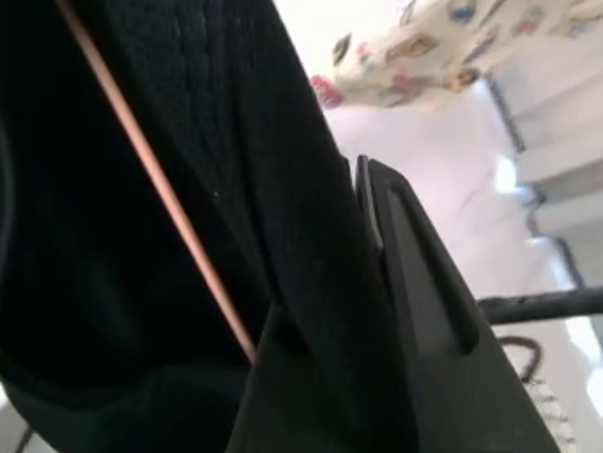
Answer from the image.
Q: Judge whether pixel (x=596, y=379) lies more than 0.6 m away from the camera.
A: yes
Q: Pixel (x=480, y=193) is how far from pixel (x=427, y=149) in meters?
A: 0.2 m
Q: In this picture, how far from the camera is pixel (x=589, y=107) in meters?
A: 1.2 m
Q: Give me the range from the camera to pixel (x=427, y=149). In meters, please.
A: 1.4 m
